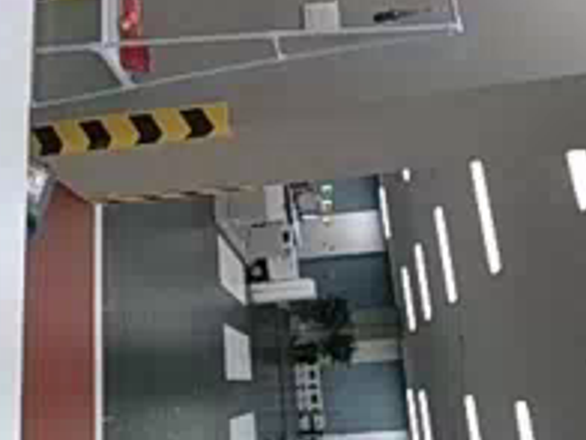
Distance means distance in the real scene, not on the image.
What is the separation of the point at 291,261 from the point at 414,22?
718.7cm

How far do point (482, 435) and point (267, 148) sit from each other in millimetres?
6464

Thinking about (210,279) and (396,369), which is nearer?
(210,279)

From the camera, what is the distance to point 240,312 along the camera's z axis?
25.716 feet

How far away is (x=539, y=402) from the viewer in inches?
222.24

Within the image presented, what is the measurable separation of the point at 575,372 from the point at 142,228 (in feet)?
10.155

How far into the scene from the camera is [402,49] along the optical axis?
2241 mm

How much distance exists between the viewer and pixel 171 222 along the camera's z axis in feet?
16.074

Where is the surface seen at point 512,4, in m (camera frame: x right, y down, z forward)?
(0.735, -0.733, 2.253)

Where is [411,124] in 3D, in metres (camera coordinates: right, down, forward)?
(0.423, -0.355, 2.437)

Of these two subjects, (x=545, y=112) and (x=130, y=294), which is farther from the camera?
(x=130, y=294)

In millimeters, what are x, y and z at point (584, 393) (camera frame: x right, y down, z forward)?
(1897, 1135, 4621)

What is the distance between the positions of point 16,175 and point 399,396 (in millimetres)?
13987

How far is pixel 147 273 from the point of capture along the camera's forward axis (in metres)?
4.070

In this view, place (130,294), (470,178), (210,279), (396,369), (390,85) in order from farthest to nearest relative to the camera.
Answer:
(396,369)
(470,178)
(210,279)
(130,294)
(390,85)

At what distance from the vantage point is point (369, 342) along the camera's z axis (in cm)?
1395.4

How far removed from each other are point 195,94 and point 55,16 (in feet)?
2.231

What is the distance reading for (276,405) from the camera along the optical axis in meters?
10.487

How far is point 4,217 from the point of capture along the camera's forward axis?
0.551 metres

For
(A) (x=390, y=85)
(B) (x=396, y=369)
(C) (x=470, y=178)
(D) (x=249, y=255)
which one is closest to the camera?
(A) (x=390, y=85)

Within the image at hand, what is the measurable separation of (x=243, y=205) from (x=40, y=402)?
195.74 inches

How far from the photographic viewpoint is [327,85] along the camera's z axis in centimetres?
223.3

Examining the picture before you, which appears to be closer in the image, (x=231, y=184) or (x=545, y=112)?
(x=545, y=112)
